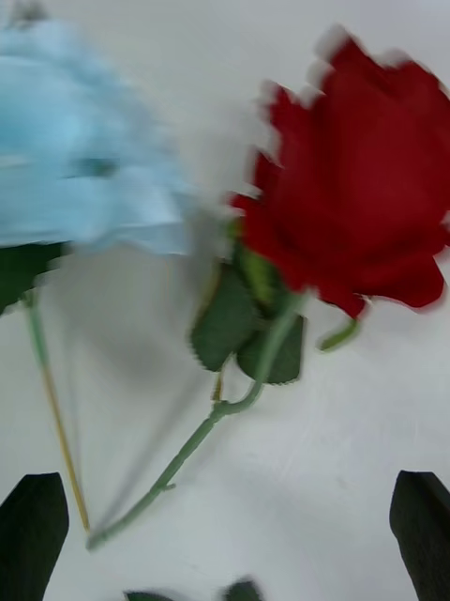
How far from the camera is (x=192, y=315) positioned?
0.636ft

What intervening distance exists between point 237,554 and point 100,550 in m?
0.102

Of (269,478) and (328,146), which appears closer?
(328,146)

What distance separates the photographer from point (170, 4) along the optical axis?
16.1cm

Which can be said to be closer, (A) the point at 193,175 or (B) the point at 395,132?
(B) the point at 395,132

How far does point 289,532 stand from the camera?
0.211m

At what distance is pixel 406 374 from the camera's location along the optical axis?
172 millimetres

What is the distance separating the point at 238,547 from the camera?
22.3 centimetres

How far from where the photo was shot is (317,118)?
10.1 centimetres

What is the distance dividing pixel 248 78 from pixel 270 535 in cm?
24.2

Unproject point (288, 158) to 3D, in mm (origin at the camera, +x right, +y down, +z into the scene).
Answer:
(18, -38, 98)

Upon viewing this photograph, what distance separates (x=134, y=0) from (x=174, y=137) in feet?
0.201

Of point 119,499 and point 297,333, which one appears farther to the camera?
point 119,499

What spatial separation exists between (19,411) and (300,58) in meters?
0.259

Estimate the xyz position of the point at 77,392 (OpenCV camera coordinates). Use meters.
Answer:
(-0.088, 0.056, 0.227)

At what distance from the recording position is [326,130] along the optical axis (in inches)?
3.98

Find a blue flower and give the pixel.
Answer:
(85, 161)

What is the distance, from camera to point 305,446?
195 millimetres
